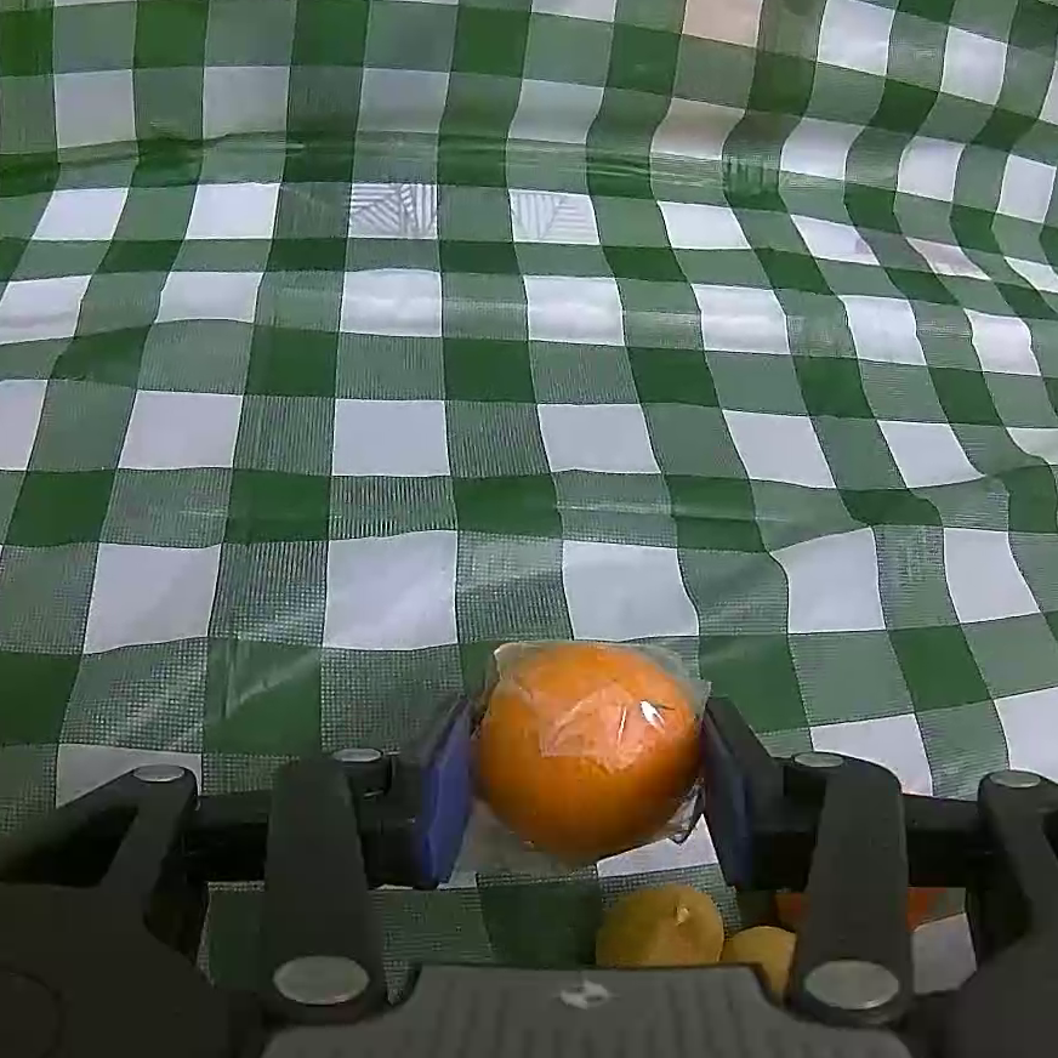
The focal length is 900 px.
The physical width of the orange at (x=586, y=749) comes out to 3.4 cm.
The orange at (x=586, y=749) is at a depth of 12.9 cm.
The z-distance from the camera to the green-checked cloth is 40.0 cm.
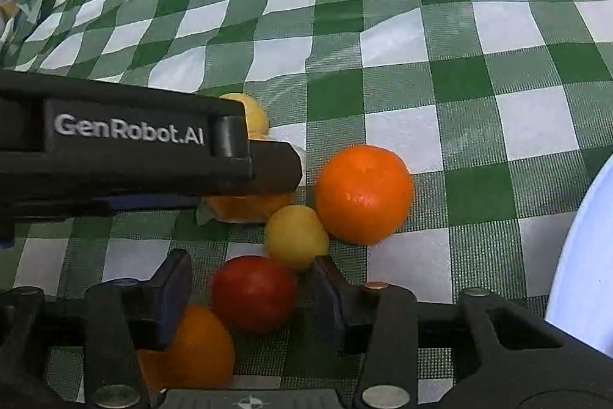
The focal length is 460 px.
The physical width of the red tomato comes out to 3.0 cm.
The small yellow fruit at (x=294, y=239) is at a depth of 16.7 cm.
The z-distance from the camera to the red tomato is 14.9 cm.
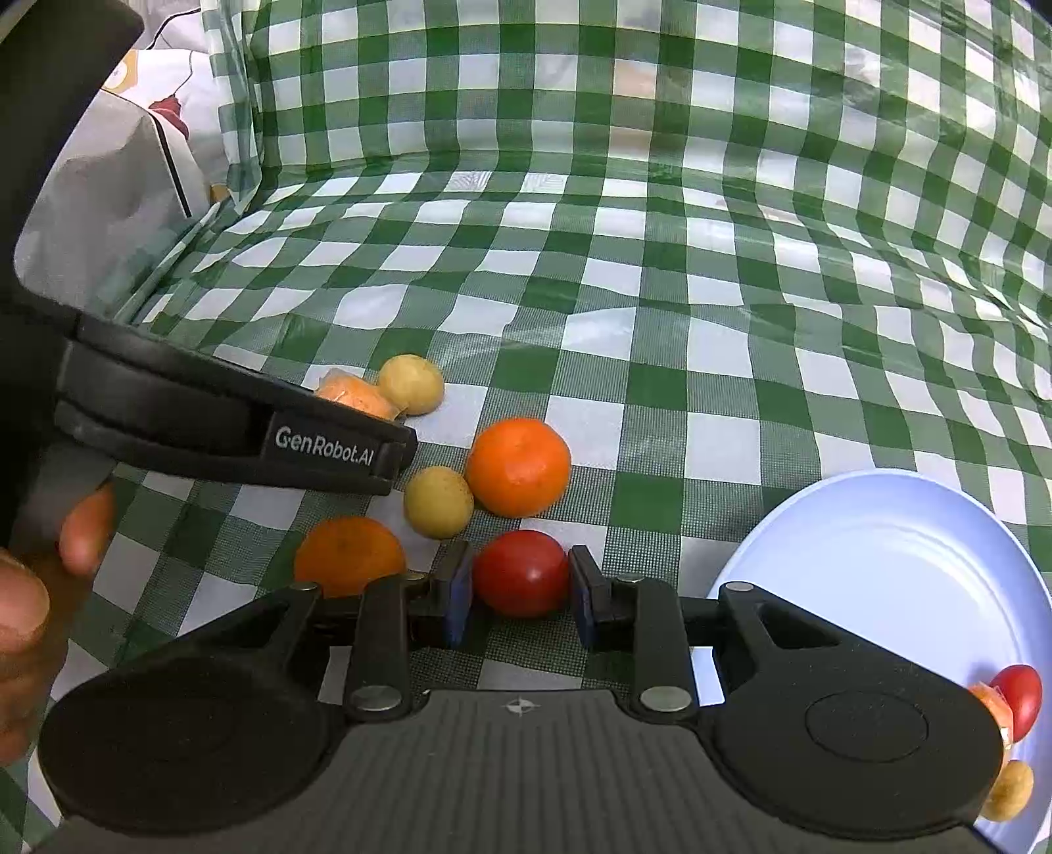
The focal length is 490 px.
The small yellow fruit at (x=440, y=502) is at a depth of 17.0 cm.
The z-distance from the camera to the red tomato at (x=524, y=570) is 12.9 cm.
